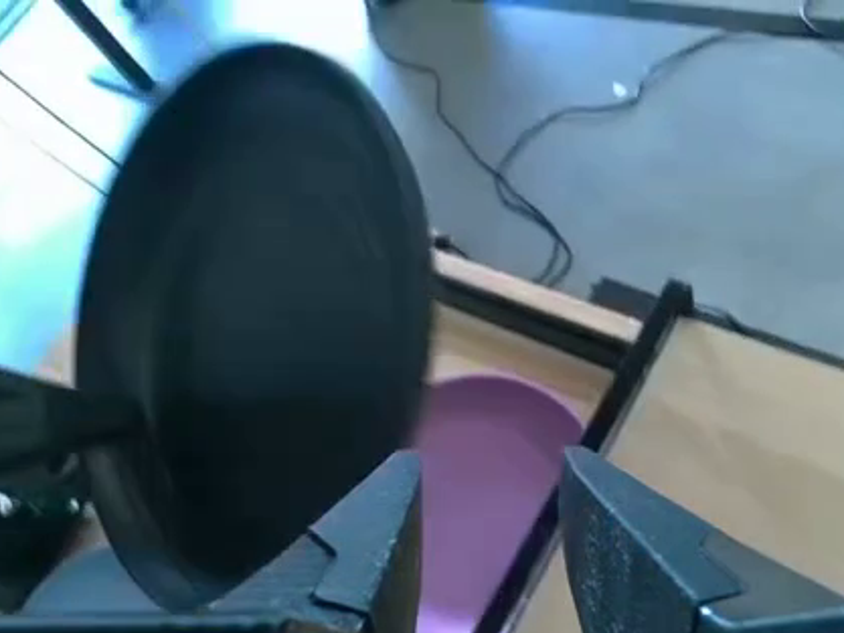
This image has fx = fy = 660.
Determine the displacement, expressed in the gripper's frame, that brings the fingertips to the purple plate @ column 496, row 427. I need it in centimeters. 3.7 right, then 16.5 down, then 35.7 forward
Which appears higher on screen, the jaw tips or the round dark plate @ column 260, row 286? the round dark plate @ column 260, row 286
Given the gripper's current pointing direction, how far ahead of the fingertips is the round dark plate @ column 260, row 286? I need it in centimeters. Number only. 14.8
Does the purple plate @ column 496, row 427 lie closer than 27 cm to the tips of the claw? no
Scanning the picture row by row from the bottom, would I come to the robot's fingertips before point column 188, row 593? no
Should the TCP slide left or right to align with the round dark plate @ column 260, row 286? left
